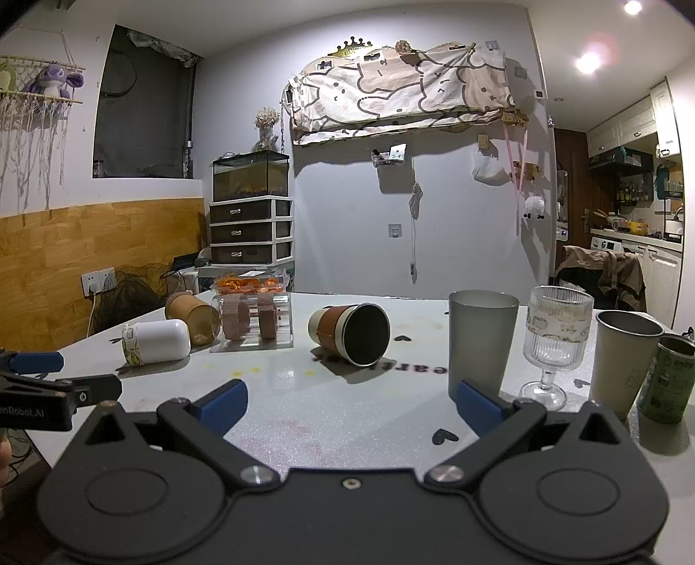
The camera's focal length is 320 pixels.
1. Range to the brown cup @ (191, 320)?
46.6 cm
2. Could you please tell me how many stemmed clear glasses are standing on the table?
Just one.
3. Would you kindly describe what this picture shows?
A robot gripper with blue-padded fingers faces a white table holding various upright and tipped-over cups and containers, in a room with a drawer unit, a patterned cloth on the wall and a kitchen area at the right.
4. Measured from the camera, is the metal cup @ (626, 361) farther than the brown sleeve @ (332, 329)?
No
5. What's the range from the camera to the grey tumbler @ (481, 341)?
29.6 cm
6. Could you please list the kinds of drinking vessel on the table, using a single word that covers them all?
Drinkware
